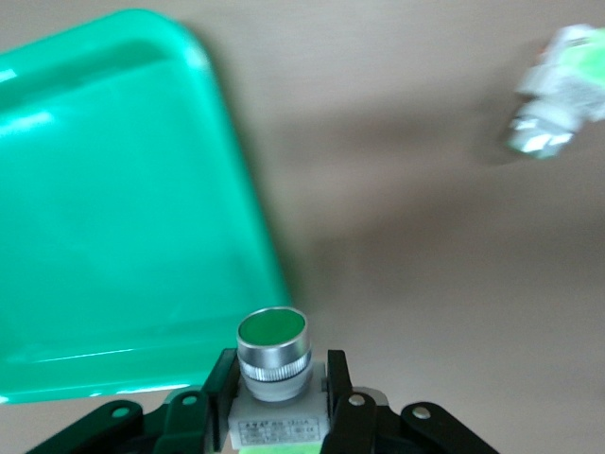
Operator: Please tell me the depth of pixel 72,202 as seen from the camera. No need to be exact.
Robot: 28 centimetres
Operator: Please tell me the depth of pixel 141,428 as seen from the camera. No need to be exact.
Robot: 11 centimetres
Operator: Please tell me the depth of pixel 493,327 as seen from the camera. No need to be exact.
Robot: 28 centimetres
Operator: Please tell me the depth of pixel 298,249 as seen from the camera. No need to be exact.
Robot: 27 centimetres
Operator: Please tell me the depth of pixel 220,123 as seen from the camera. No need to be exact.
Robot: 21 centimetres
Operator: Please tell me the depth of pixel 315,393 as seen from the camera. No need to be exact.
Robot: 14 centimetres
